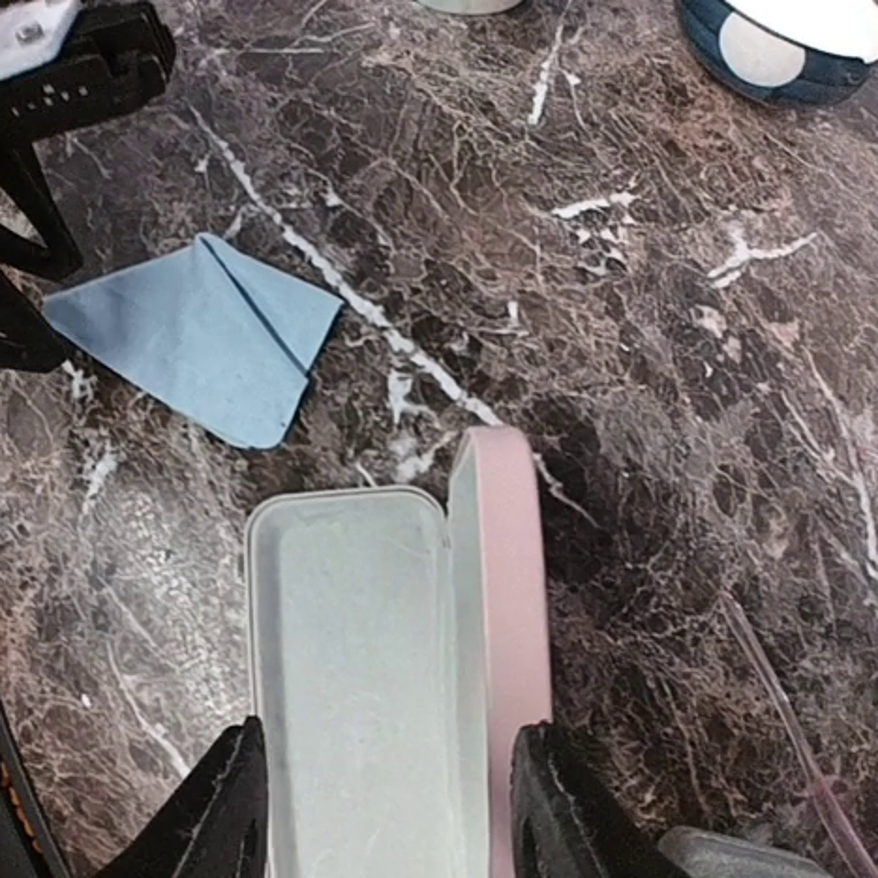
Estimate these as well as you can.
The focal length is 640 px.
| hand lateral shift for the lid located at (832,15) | 21.2 cm to the right. |
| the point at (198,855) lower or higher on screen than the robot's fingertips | Lower. |
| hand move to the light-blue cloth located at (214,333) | 7.1 cm to the left, then 1.3 cm up, then 18.3 cm forward. |
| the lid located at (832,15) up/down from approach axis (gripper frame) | 17.4 cm up. |
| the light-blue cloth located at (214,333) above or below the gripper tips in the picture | Above. |
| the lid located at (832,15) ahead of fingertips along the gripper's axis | 21.6 cm. |
